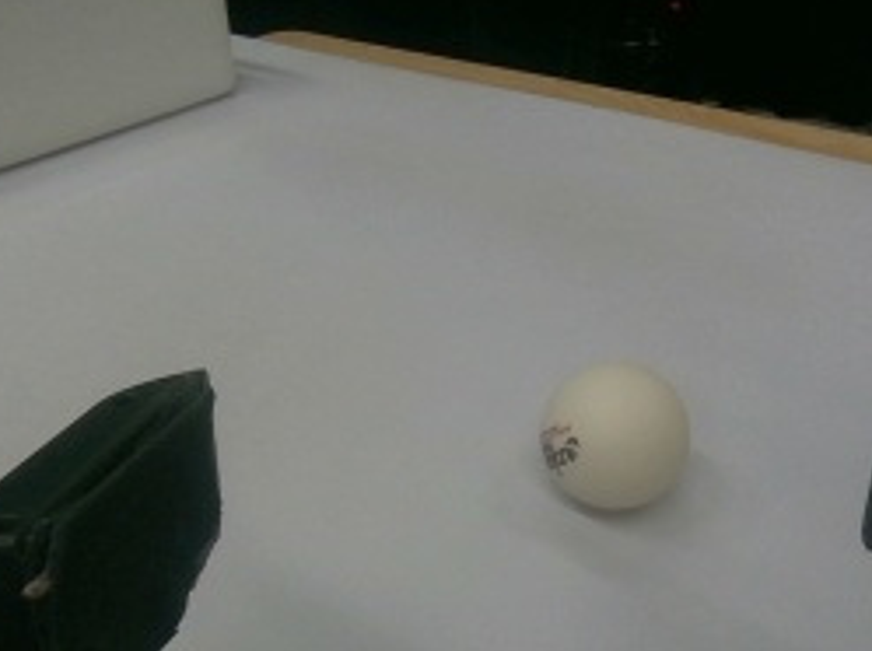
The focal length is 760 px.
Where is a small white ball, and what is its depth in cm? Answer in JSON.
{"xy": [618, 439], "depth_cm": 19.2}
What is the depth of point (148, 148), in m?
0.447
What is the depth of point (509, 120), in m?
0.468
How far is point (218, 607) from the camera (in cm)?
19.3
